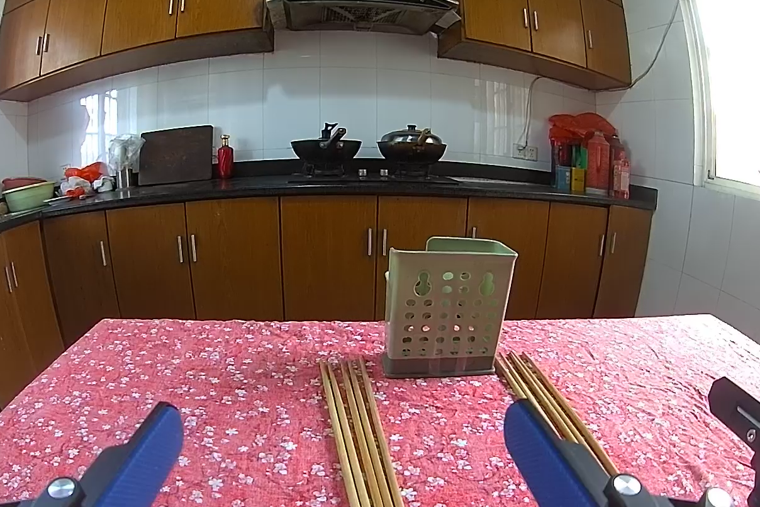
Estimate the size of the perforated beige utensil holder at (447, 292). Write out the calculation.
Actual size ≈ 15.7 cm
Edge pixels: (447, 375), (453, 237)
Apparent size = √((453 - 447)² + (375 - 237)²) = 138 px
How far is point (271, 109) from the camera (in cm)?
183.2
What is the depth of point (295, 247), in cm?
151.5
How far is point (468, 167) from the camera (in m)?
2.017
